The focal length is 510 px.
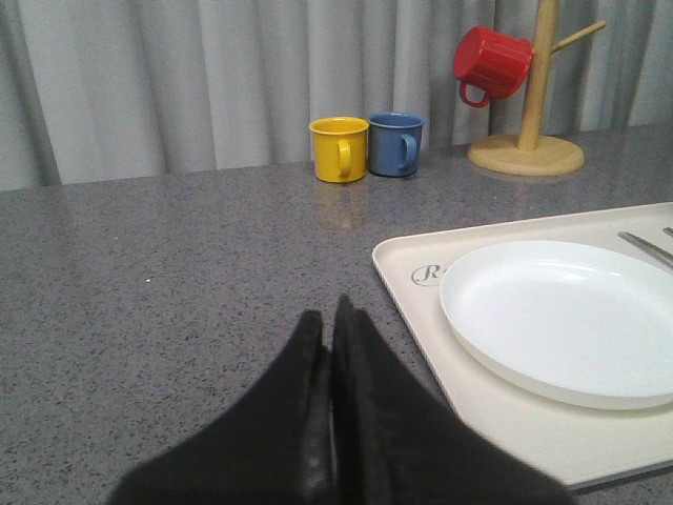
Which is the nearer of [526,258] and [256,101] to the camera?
[526,258]

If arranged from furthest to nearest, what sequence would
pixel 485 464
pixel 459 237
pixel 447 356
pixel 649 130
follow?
pixel 649 130 → pixel 459 237 → pixel 447 356 → pixel 485 464

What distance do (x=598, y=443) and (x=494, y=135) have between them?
583 millimetres

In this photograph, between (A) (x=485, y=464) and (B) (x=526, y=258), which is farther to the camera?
(B) (x=526, y=258)

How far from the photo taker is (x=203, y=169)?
72.2cm

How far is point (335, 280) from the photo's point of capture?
447mm

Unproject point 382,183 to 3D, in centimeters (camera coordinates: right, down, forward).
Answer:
(5.7, -5.8, 65.2)

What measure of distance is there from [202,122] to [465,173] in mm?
356

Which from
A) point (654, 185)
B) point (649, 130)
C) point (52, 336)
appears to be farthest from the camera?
point (649, 130)

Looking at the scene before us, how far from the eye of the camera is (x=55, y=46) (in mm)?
609

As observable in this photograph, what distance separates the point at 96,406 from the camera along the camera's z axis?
32.4cm

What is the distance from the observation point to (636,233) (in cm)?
50.2

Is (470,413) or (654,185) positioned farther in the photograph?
(654,185)

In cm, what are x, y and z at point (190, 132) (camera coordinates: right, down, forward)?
(-19.8, -13.1, 69.7)

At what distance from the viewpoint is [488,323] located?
38.1cm

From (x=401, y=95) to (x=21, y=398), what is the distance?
0.573m

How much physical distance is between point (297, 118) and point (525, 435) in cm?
53.2

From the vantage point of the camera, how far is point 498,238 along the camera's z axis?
0.500 meters

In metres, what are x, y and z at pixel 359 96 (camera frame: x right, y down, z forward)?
(0.030, -0.186, 0.723)

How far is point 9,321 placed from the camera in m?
0.410

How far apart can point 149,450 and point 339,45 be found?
0.546 m

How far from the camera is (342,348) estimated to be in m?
0.108

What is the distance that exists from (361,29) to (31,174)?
469 mm
